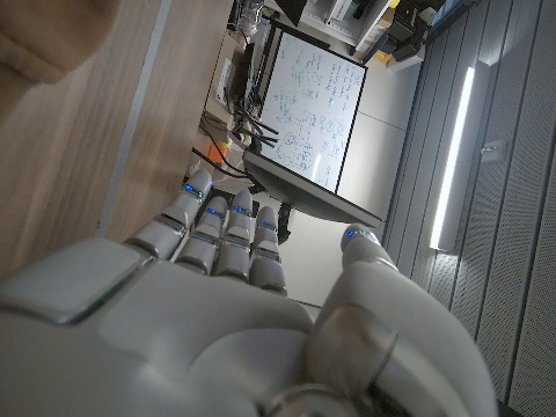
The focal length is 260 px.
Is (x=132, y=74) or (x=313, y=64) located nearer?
(x=132, y=74)

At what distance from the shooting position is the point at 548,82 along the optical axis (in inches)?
55.37

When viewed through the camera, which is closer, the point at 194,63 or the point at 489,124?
the point at 194,63

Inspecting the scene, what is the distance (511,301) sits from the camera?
4.200 feet

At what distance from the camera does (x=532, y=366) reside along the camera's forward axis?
3.703 feet

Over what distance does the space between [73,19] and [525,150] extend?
1.992 metres

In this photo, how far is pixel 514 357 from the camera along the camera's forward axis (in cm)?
120.1

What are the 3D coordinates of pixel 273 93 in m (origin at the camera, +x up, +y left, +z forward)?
(0.839, 0.031, 2.047)

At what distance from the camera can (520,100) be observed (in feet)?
5.013

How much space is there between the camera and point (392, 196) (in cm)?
250.8

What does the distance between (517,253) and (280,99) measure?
1.756m

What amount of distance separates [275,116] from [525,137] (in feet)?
5.176

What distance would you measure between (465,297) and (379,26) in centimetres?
208.1

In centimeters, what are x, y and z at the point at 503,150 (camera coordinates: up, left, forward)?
(32.7, -137.1, 154.5)

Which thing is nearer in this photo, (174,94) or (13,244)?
(13,244)

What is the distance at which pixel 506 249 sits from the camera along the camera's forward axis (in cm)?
137.0

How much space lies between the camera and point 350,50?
2494 mm

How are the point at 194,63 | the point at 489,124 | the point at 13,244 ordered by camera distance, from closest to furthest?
the point at 13,244
the point at 194,63
the point at 489,124

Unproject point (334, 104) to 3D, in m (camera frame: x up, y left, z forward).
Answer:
(0.792, -0.467, 2.138)

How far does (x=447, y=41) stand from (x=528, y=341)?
233.2 centimetres

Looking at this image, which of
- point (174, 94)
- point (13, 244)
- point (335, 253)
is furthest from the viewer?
point (335, 253)

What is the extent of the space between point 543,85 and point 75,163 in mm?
2136

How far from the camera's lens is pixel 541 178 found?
1.305 m
